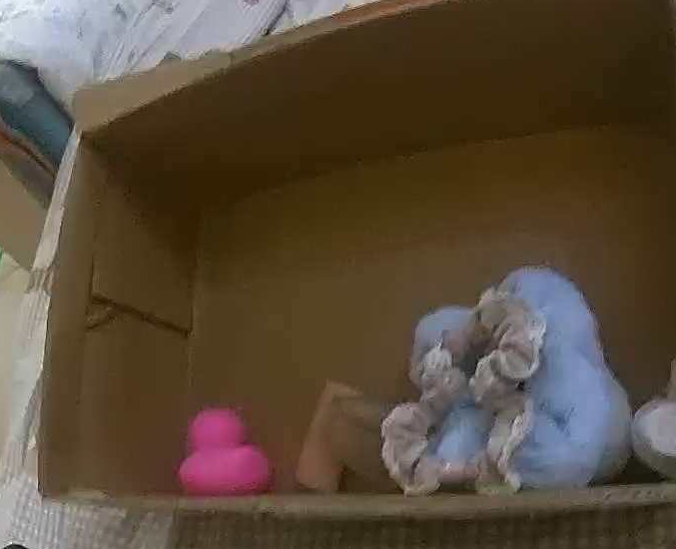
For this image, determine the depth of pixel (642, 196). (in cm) 26.0cm.
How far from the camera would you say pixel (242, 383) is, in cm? Around 32.3cm.
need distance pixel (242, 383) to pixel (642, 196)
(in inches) roughly 8.8in
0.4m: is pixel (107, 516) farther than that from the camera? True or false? False.
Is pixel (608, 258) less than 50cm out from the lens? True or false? True.
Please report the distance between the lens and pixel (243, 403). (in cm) Estimated at 31.7cm.
